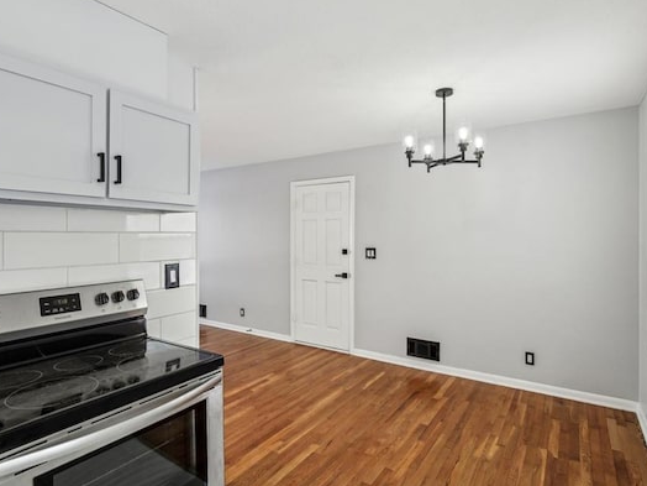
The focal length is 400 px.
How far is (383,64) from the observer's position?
2.40 meters

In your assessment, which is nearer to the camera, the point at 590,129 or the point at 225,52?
the point at 225,52

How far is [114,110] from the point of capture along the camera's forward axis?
5.36ft

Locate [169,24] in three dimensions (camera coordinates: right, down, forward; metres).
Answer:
(-0.74, -1.06, 1.91)

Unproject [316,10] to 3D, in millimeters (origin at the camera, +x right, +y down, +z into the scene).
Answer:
(-31, -1058, 1805)

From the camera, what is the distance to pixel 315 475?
7.77ft

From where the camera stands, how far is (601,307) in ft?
11.1

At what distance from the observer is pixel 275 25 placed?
6.32ft

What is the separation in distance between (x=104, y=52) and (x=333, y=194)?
3.29m

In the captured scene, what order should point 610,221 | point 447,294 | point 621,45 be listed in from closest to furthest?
point 621,45
point 610,221
point 447,294

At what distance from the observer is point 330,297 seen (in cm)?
491

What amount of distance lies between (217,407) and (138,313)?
649 mm

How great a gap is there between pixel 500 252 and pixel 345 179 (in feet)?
6.19

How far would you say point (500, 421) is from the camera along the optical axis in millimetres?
3090

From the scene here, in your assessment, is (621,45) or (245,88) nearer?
(621,45)

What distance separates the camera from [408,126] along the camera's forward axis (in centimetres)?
376

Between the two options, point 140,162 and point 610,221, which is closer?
point 140,162

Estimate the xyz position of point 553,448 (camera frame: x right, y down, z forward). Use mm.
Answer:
(1529, 1361, 2700)

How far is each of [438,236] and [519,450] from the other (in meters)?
2.04

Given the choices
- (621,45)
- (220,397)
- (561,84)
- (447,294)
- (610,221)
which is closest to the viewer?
(220,397)

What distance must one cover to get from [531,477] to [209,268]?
488cm

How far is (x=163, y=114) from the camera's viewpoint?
1.83 metres

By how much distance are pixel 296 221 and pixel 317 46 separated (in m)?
3.12
